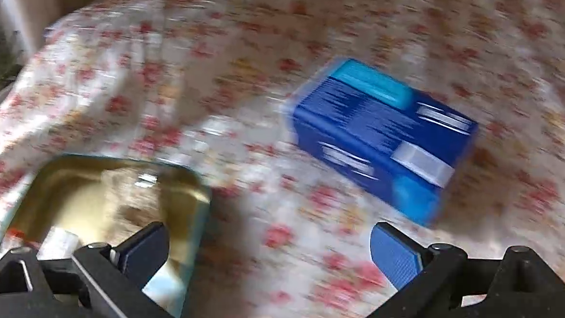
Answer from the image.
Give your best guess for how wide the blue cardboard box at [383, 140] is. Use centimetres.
9.6 cm.
